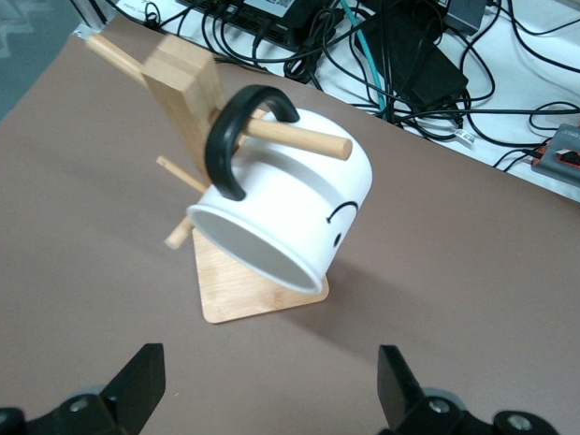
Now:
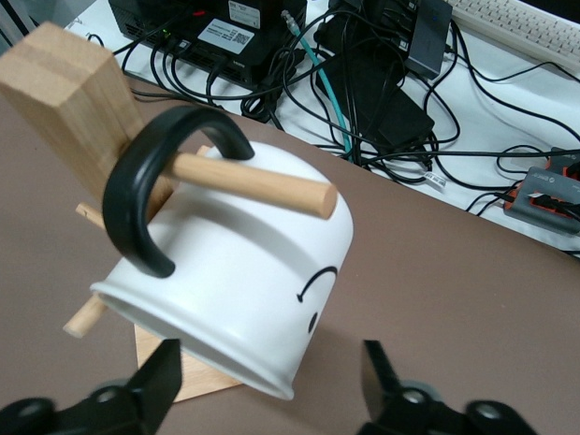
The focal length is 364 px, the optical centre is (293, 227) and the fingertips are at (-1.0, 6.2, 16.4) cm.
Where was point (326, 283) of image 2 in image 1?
[348, 214]
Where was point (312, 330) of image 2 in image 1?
[337, 246]
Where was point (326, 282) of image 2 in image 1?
[348, 212]
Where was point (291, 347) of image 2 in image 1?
[321, 252]
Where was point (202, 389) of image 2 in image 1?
[251, 311]
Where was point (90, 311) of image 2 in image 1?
[181, 231]
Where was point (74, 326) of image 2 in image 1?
[172, 239]
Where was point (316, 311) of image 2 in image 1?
[340, 232]
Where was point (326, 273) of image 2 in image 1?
[348, 206]
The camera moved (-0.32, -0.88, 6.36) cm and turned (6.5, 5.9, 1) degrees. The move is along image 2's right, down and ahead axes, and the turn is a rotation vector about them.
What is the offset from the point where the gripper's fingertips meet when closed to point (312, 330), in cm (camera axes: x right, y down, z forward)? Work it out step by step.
In image 1: (337, 246)
Lens distortion: small
Corrected for the turn = (337, 246) rotated by (-6.5, -5.9, -1) degrees = (300, 287)
Shift in y = 287 − 330 = -43 px
Pixels from centre = 287 − 227 = 60 px
Depth = (focal length × move down − pixels from centre × move ahead) ÷ shift = (364 × (-0.88) − 60 × 6.36) ÷ (-43) = (-320.32 − 381.6) ÷ (-43) = -701.92 ÷ (-43) = 16.3 cm
Right of the camera = (x − centre x) × depth ÷ focal length = (312 − 293) × 16.3 ÷ 364 = 0.9 cm
Down from the camera = (y − centre y) × depth ÷ focal length = (330 − 227) × 16.3 ÷ 364 = 4.6 cm
Offset = (right, down, depth) − fingertips = (0.9, 4.6, 16.3) − (-1.0, 6.2, 16.4) = (1.9, -1.6, -0.1) cm
Between the fingers? maybe
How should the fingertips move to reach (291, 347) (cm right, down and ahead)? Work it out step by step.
In image 1: (321, 252)
Lens distortion: small
Corrected for the turn = (321, 252) rotated by (-6.5, -5.9, -1) degrees = (284, 294)
Shift in y = 294 − 347 = -53 px
Pixels from centre = 294 − 227 = 67 px
Depth = (focal length × move down − pixels from centre × move ahead) ÷ shift = (364 × (-0.88) − 67 × 6.36) ÷ (-53) = (-320.32 − 426.12) ÷ (-53) = -746.44 ÷ (-53) = 14.1 cm
Right of the camera = (x − centre x) × depth ÷ focal length = (291 − 293) × 14.1 ÷ 364 = -0.1 cm
Down from the camera = (y − centre y) × depth ÷ focal length = (347 − 227) × 14.1 ÷ 364 = 4.6 cm
Offset = (right, down, depth) − fingertips = (-0.1, 4.6, 14.1) − (-1.0, 6.2, 16.4) = (0.9, -1.6, -2.3) cm
Between the fingers? maybe
